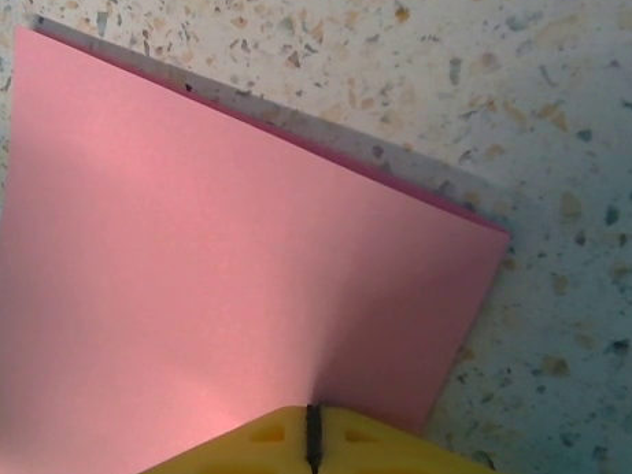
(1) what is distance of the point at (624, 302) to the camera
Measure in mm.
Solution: Around 73 mm.
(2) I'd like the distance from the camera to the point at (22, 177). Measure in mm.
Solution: Its depth is about 113 mm.
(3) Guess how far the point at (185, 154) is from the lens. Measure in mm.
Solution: It's roughly 95 mm from the lens.
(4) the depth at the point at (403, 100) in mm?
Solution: I'd say 80 mm.
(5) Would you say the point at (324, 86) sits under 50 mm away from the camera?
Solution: No.
